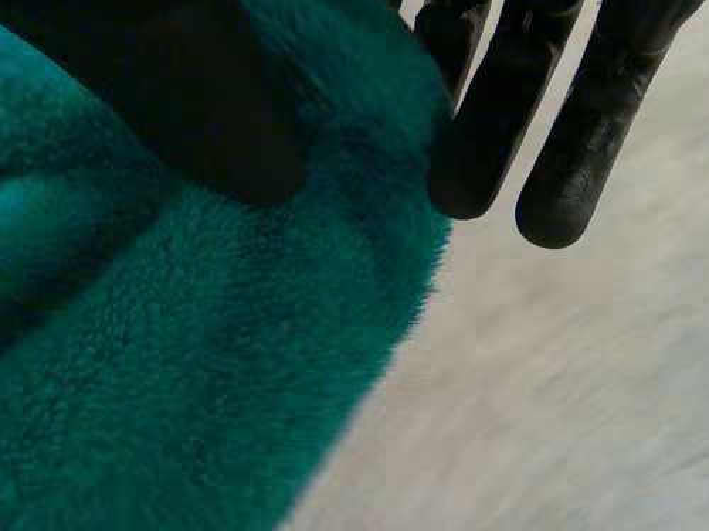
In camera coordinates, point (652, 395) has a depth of fifty-two centimetres.
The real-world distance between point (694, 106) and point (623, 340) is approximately twenty-three centimetres.
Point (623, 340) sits fifty-three centimetres from the camera.
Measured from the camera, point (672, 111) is fifty centimetres away.
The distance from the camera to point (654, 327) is fifty-two centimetres.
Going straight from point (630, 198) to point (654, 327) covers twelve centimetres.
